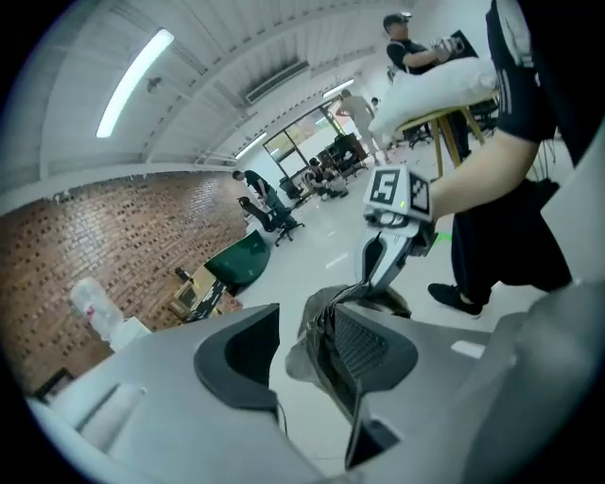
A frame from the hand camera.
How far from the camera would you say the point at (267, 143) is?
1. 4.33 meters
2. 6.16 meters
1.
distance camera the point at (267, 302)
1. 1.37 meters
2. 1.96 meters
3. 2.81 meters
1.
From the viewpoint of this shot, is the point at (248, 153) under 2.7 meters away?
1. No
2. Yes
1.
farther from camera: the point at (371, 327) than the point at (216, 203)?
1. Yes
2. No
2.
